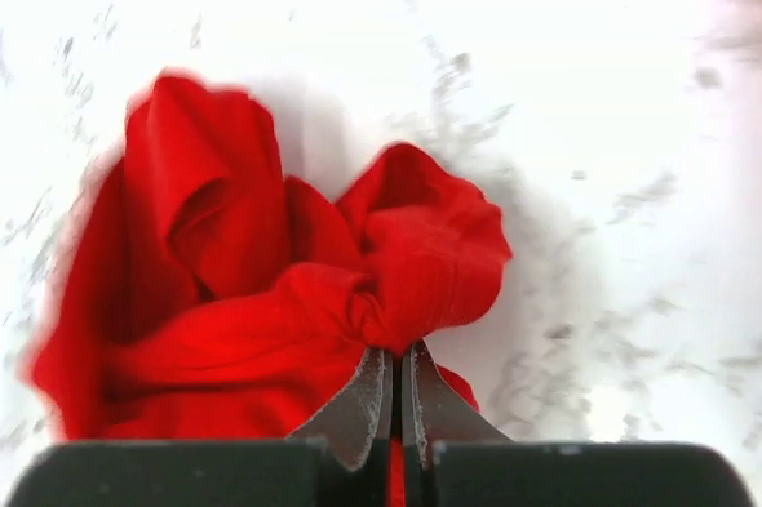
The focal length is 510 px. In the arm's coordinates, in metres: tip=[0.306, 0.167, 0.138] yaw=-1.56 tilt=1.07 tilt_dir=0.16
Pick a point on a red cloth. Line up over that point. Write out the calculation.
Red cloth: at (217, 318)
Going straight down, the gripper lands at: (464, 360)
Offset right in the picture ≈ -0.071 m
Offset up in the picture ≈ 0.014 m
Picture right, in the arm's axes = (cos(yaw), sin(yaw)) = (cos(-1.56), sin(-1.56)) = (0.011, -1.000)
Picture up, in the arm's axes = (-sin(yaw), cos(yaw)) = (1.000, 0.011)
Move = offset right × picture right + offset up × picture up = -0.071 × (0.011, -1.000) + 0.014 × (1.000, 0.011) = (0.013, 0.071) m
New position = tip + move = (0.306, 0.167) + (0.013, 0.071) = (0.319, 0.238) m
Distance to move = √(0.013² + 0.071²) = 0.072 m
Lined up before moving (within 0.02 m)? 0.072 ≥ 0.02, so no
